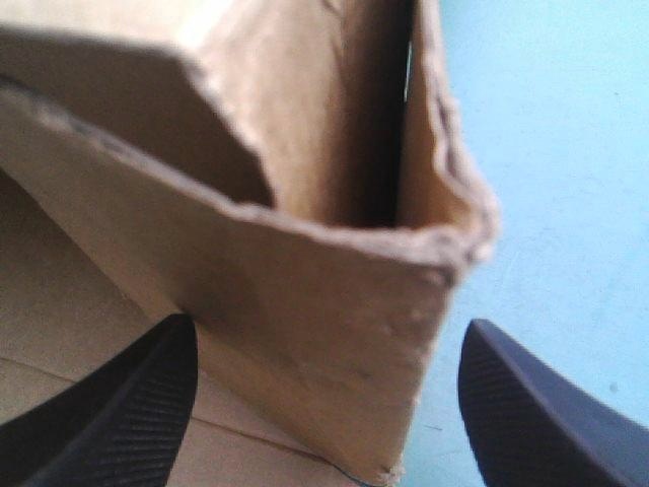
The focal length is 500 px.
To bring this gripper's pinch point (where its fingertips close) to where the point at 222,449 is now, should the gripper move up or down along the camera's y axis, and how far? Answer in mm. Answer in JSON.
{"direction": "down", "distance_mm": 59}

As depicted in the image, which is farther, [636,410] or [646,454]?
[636,410]

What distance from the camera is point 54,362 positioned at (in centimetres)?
22.3

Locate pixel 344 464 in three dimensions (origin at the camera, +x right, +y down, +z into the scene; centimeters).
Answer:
(0.7, 8.5, 17.5)

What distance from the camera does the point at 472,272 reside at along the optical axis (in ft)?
0.760

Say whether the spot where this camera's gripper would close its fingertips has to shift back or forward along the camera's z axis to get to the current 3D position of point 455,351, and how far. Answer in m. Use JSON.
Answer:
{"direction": "forward", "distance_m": 0.097}

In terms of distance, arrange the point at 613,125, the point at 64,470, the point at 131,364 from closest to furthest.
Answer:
the point at 64,470, the point at 131,364, the point at 613,125

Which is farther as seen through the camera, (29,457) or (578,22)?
(578,22)

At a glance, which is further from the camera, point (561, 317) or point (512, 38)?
point (512, 38)

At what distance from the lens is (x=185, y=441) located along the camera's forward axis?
0.202 m

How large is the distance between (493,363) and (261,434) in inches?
5.16

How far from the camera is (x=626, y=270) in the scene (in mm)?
232

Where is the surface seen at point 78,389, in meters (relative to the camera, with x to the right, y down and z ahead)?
(-0.041, 0.028, 0.085)

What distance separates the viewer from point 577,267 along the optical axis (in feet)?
0.770

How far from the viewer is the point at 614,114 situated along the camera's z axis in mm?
279

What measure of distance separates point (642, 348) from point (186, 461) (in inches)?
7.60

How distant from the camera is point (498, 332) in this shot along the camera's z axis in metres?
0.110

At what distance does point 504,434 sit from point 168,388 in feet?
0.218

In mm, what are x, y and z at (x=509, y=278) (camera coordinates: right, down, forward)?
(87, 27, 235)

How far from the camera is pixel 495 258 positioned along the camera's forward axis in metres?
0.240

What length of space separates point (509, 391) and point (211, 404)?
0.147 m

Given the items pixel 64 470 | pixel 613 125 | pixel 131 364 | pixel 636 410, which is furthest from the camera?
pixel 613 125

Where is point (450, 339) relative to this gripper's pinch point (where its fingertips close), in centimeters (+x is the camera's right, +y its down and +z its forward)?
(5.5, 2.1, 10.0)

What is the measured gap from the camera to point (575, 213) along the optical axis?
24.9cm

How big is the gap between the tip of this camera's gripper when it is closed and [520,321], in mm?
134

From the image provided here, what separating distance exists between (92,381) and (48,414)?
0.011 meters

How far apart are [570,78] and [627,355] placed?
6.43 inches
